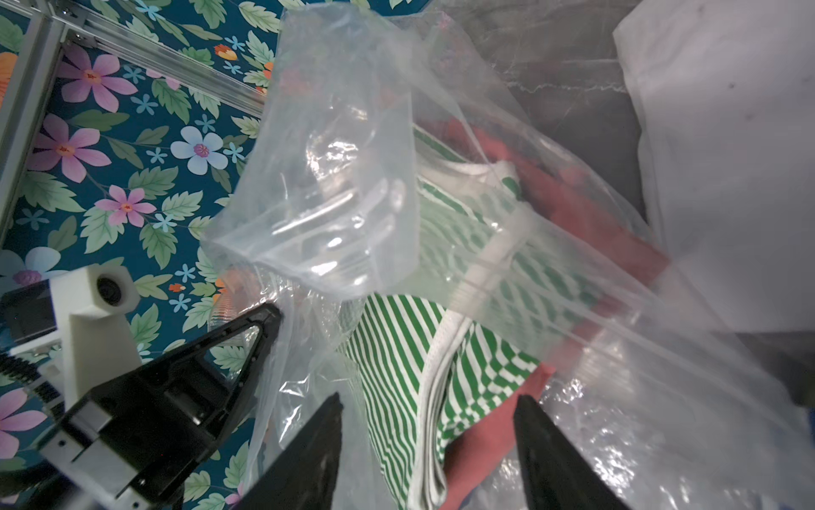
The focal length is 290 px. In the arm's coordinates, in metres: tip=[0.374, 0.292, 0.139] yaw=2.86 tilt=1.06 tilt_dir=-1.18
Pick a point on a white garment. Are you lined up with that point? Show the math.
White garment: pixel (717, 60)
Where the gripper would land, going straight down: (567, 383)
Gap right in the picture ≈ 0.094 m
Gap up in the picture ≈ 0.137 m
Picture right, in the arm's axes = (cos(yaw), sin(yaw)) = (cos(2.86), sin(2.86)) = (-0.961, 0.278)
Picture up, in the arm's axes = (-sin(yaw), cos(yaw)) = (-0.278, -0.961)
Move = gap right × picture right + gap up × picture up = 0.094 × (-0.961, 0.278) + 0.137 × (-0.278, -0.961) = (-0.128, -0.106) m
New position = tip + move = (0.374, 0.292) + (-0.128, -0.106) = (0.246, 0.186) m
Length of the move = √((-0.128)² + (-0.106)²) = 0.166 m
Lined up (within 0.02 m)? 0.166 ≥ 0.02, so no
